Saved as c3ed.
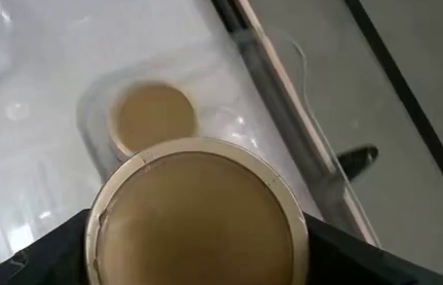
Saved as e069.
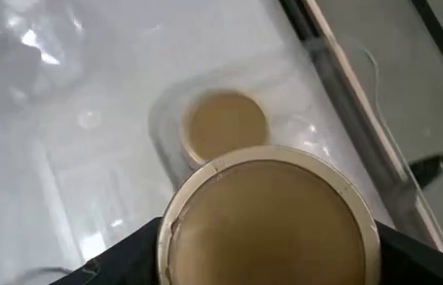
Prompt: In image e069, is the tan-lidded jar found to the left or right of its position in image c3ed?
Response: Right.

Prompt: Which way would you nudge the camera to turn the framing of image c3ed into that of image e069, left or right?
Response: Left.

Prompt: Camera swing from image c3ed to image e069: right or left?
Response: Left.

